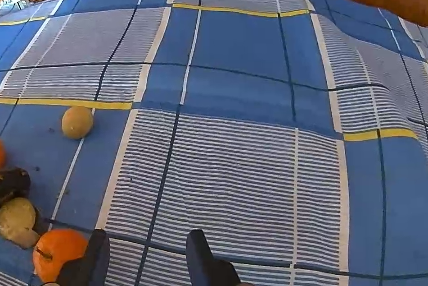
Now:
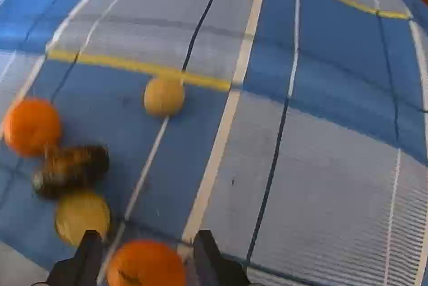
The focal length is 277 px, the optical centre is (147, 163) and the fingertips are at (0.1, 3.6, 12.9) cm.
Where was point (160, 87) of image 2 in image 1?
[72, 115]
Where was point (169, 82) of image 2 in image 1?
[79, 111]
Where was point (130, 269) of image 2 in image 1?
[45, 248]
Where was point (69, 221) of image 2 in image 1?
[8, 224]
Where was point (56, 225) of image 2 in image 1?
[0, 229]
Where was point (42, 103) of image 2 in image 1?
out of view
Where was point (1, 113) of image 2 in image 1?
out of view
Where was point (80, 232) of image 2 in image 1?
[17, 232]
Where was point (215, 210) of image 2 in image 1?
[118, 204]
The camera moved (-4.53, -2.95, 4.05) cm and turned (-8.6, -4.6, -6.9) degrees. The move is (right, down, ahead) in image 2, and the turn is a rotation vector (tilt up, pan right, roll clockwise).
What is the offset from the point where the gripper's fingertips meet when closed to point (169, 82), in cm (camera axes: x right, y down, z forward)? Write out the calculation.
In image 1: (79, 111)
Lens distortion: small
Without the rotation = (79, 111) rotated by (8.6, 4.6, 6.9) degrees = (109, 61)
Disparity in x = 109 − 169 = -60 px
Pixels from centre = 109 − 147 = -38 px
Depth = (focal length × move right − pixels from centre × move ahead) ÷ disparity = (277 × (-4.53) − (-38) × 4.05) ÷ (-60) = (-1254.81 − (-153.9)) ÷ (-60) = -1100.91 ÷ (-60) = 18.3 cm
Right of the camera ≈ 1.5 cm
Down from the camera ≈ -5.5 cm
Offset = (right, down, depth) − fingertips = (1.5, -5.5, 18.3) − (0.1, 3.6, 12.9) = (1.4, -9.1, 5.4) cm
Is that point where the fingertips would close? no
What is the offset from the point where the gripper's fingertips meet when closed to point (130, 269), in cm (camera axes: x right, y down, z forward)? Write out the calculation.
In image 1: (45, 248)
Lens distortion: noticeable, but triangulation still works here
Without the rotation = (45, 248) rotated by (8.6, 4.6, 6.9) degrees = (66, 192)
Disparity in y = 192 − 269 = -77 px
Pixels from centre = 192 − 163 = 29 px
Depth = (focal length × move down − pixels from centre × move ahead) ÷ disparity = (277 × (-2.95) − 29 × 4.05) ÷ (-77) = (-817.15 − 117.45) ÷ (-77) = -934.6 ÷ (-77) = 12.1 cm
Right of the camera ≈ -0.8 cm
Down from the camera ≈ 4.9 cm
Offset = (right, down, depth) − fingertips = (-0.8, 4.9, 12.1) − (0.1, 3.6, 12.9) = (-0.9, 1.3, -0.8) cm
Is that point where the fingertips would close? yes
